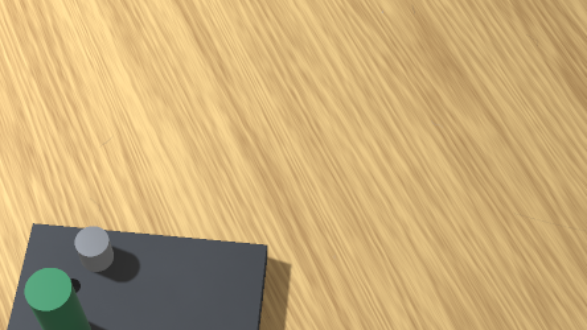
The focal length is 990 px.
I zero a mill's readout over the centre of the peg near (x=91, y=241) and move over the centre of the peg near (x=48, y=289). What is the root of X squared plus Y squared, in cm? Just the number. 5
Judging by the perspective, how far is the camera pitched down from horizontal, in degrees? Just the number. 59
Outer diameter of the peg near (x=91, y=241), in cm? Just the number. 2
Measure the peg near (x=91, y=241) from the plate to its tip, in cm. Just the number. 2
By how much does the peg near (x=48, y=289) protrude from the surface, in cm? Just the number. 6
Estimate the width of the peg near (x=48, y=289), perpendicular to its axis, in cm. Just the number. 2
